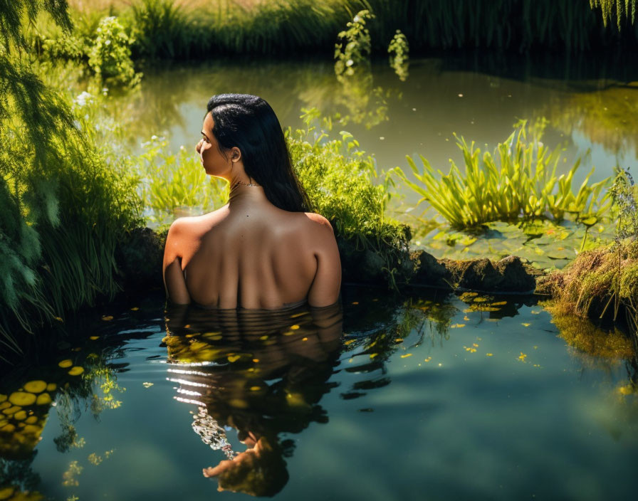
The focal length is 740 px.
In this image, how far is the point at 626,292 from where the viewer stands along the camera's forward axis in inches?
142

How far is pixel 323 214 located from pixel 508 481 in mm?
2052

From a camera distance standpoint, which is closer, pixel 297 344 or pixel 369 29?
pixel 297 344

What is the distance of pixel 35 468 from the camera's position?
2.64 m

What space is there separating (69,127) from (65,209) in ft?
1.46

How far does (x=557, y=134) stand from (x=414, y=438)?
17.1 ft

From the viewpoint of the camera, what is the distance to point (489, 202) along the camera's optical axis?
5320mm

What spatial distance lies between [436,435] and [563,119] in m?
5.71

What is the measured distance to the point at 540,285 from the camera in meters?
4.10

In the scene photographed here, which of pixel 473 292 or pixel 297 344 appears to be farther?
pixel 473 292

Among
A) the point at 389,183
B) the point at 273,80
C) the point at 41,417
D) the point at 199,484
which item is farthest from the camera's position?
the point at 273,80

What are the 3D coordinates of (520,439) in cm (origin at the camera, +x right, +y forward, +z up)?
(74, 273, -70)

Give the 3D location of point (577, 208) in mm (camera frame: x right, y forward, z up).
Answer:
(1856, 5320, 305)

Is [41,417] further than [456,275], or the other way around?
[456,275]

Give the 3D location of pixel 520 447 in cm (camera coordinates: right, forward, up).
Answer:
(73, 269, -72)

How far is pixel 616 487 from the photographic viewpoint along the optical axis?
8.19ft

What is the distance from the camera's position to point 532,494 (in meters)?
2.46

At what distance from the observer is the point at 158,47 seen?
10.7 metres

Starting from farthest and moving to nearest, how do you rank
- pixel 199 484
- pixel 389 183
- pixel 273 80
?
1. pixel 273 80
2. pixel 389 183
3. pixel 199 484

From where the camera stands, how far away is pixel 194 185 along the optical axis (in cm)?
534

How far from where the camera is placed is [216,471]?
258cm

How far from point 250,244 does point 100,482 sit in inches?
48.8

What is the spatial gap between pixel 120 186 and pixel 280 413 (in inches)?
74.5
